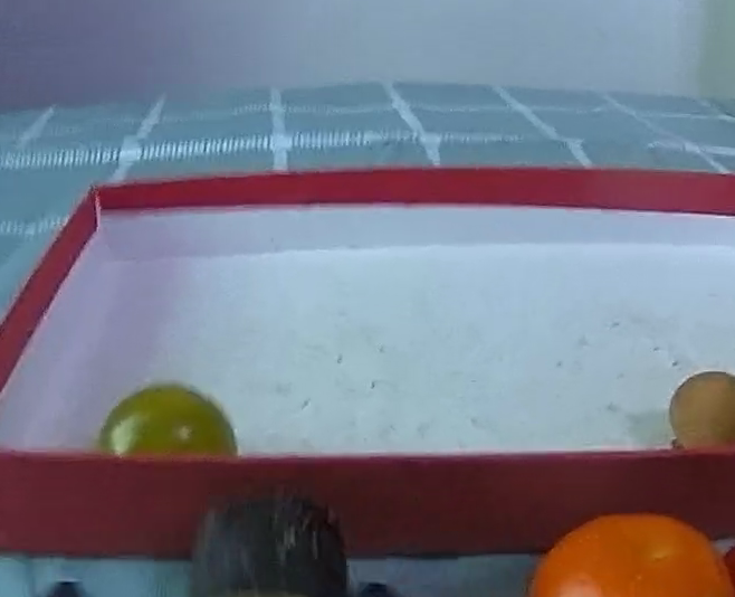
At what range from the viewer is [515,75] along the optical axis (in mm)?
1114

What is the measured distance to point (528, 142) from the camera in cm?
49.1

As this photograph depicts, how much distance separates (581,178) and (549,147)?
145 mm

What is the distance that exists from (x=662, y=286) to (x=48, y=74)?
1124 millimetres

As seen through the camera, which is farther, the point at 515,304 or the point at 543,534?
the point at 515,304

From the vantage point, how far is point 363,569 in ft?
0.608

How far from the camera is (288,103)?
589mm

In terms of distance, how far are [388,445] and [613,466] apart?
0.239 ft

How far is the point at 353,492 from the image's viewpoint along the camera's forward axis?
17.5 centimetres

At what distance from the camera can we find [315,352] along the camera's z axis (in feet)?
0.887

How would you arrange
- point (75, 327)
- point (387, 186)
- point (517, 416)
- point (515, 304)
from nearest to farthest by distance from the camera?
point (517, 416) → point (75, 327) → point (515, 304) → point (387, 186)

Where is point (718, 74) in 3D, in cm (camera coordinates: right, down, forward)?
(49.4, -31.6, 105.7)

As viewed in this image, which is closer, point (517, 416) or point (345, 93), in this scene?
point (517, 416)

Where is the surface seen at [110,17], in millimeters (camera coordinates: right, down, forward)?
(-366, -427, 1150)

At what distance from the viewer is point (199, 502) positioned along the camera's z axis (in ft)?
0.574

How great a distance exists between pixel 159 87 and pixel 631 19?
2.249 ft

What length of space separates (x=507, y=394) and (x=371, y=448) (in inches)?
2.00

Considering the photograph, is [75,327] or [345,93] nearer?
[75,327]

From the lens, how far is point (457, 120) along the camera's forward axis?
1.807ft

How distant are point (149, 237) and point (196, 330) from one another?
0.070 meters

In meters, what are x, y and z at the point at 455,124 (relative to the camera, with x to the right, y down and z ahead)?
(0.060, -0.115, 0.543)

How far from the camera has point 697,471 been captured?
177 mm

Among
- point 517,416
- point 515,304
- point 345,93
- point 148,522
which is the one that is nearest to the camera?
point 148,522
